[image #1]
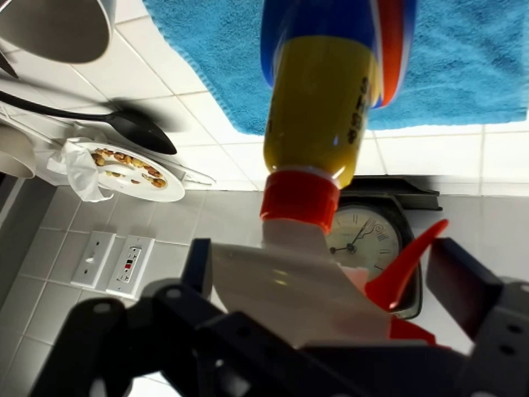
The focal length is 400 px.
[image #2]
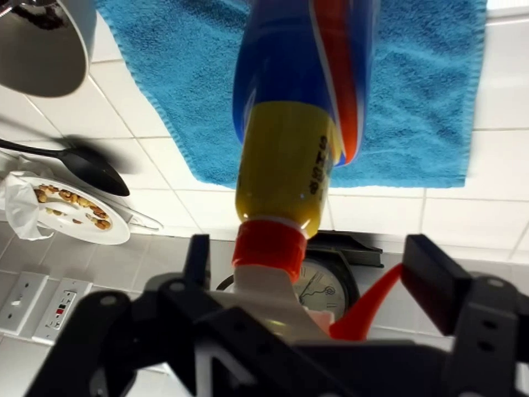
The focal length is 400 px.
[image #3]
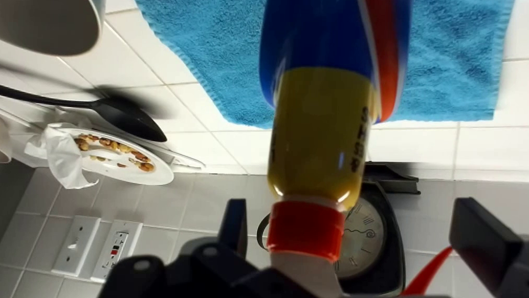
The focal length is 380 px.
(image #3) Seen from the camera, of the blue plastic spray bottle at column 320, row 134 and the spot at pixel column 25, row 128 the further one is the spot at pixel column 25, row 128.
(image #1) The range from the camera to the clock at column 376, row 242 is 56.2 cm.
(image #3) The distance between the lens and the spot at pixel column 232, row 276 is 9.9 cm.
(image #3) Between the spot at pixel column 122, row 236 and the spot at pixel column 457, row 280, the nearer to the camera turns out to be the spot at pixel column 457, row 280.
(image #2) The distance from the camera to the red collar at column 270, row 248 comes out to 17.5 cm.
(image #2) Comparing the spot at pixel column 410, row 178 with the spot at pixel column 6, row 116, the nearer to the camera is the spot at pixel column 410, row 178.
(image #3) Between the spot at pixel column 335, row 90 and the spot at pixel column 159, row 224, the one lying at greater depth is the spot at pixel column 159, row 224.
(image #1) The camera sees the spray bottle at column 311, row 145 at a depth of 17.4 cm.
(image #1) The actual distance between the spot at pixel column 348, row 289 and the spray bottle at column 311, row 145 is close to 6.1 cm.
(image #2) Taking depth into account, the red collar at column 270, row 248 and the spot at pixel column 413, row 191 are 35.6 cm apart.
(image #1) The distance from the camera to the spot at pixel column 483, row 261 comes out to 54.7 cm.
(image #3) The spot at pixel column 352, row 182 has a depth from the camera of 15.9 cm.
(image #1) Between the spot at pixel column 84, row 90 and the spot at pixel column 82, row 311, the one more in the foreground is the spot at pixel column 82, row 311.
